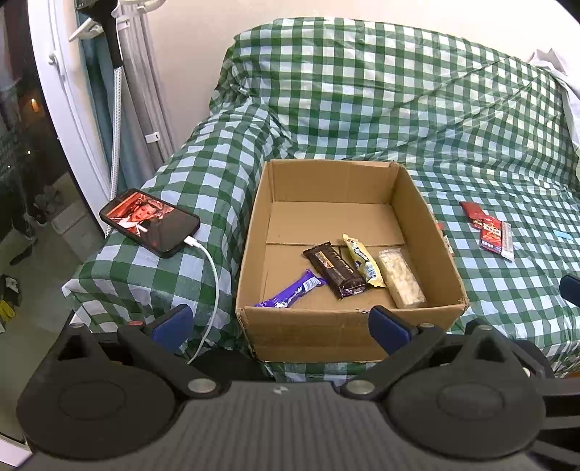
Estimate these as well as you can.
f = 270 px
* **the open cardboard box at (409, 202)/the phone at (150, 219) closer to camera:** The phone
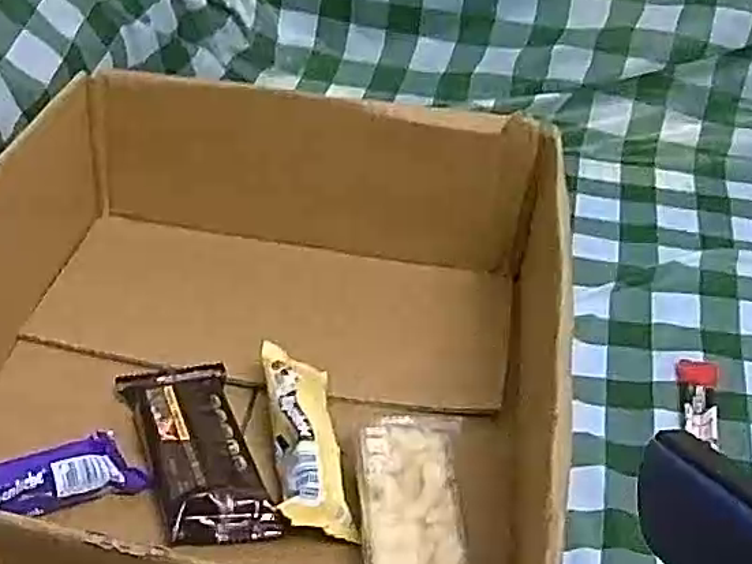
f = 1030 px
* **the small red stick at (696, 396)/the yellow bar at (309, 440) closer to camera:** The yellow bar
